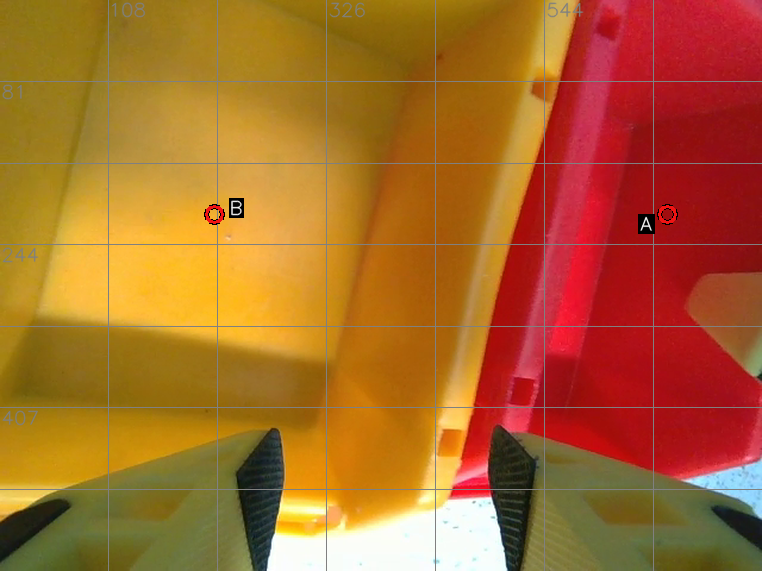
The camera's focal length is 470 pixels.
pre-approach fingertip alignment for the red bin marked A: 0.116 metres to the right; 0.012 metres up
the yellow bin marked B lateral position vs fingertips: 0.058 metres to the left
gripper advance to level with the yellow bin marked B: 0.080 metres
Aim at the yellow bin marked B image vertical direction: up
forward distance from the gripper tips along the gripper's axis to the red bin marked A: 0.118 metres
